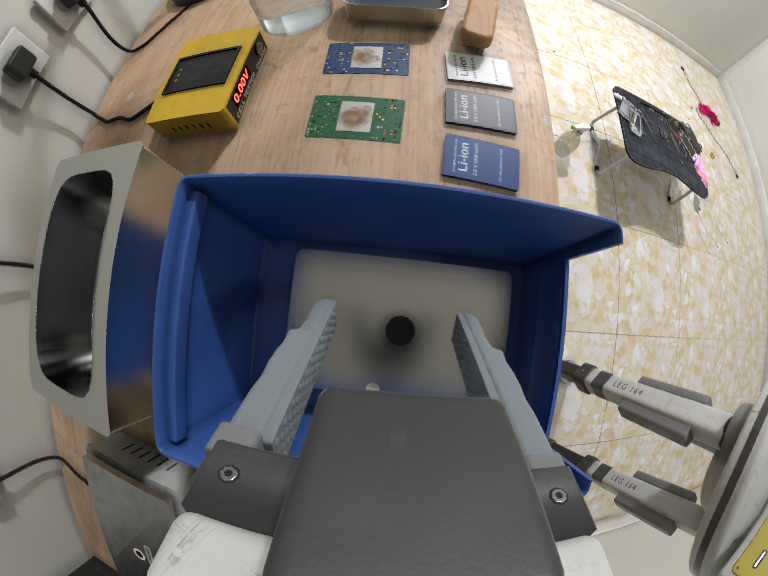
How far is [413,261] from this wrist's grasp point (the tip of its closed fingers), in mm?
92

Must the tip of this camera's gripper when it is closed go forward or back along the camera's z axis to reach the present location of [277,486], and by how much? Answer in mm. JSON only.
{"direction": "back", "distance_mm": 119}

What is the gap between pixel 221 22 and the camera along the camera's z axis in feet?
0.935

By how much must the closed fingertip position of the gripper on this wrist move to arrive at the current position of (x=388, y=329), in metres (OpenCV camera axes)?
(-0.003, 0.012, 0.058)

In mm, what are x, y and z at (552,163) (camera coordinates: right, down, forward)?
(166, -122, 262)

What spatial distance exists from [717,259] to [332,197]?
7.512ft

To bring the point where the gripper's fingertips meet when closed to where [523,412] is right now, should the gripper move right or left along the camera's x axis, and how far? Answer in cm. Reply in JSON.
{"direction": "right", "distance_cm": 3.9}

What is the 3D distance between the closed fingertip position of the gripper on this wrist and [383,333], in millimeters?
80

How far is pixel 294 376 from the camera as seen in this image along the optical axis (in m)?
0.100

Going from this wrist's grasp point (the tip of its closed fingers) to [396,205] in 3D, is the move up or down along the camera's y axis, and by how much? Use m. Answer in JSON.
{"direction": "up", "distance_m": 0.060}

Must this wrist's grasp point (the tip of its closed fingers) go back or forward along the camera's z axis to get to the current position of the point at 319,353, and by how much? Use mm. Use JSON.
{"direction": "back", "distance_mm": 39}

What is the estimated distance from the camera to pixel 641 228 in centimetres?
115.0

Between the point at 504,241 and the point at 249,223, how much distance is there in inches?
7.05

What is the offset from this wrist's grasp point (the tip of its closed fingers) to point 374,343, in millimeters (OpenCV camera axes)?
(-14, 26, 77)

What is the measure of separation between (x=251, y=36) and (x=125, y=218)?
0.244m

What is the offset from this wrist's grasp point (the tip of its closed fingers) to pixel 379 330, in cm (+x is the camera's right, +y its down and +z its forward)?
(-1.0, 1.6, 7.8)

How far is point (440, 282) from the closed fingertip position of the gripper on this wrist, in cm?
9.2

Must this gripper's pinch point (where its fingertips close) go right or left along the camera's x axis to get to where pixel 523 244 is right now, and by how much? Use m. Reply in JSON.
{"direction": "right", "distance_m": 0.086}

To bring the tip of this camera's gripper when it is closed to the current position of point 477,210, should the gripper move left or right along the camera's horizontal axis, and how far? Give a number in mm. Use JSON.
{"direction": "right", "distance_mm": 40}

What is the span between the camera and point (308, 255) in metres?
0.250
